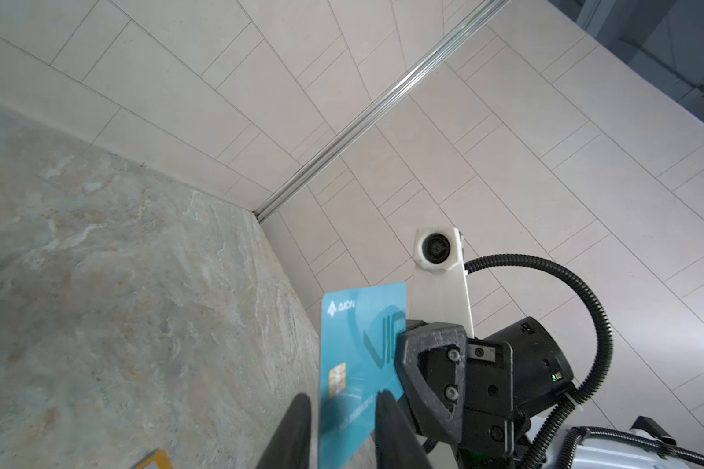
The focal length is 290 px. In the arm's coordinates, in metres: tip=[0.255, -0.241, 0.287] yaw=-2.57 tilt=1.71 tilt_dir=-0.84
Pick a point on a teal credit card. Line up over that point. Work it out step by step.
Teal credit card: at (360, 345)
Spot straight below the gripper: (336, 410)
Error right in the image ≈ -0.001 m
Error up in the image ≈ 0.021 m
Image right, in the arm's axes = (cos(yaw), sin(yaw)) = (cos(-2.57), sin(-2.57)) = (-0.841, -0.541)
Image up, in the arm's axes = (-sin(yaw), cos(yaw)) = (0.541, -0.841)
Move = error right × image right + error up × image up = -0.001 × (-0.841, -0.541) + 0.021 × (0.541, -0.841) = (0.012, -0.017) m
Goal = tip + move = (0.255, -0.241) + (0.012, -0.017) = (0.267, -0.258) m
Length of the move = √(0.012² + (-0.017)²) = 0.021 m
Lined up to begin with (within 0.02 m)? 0.021 ≥ 0.02, so no
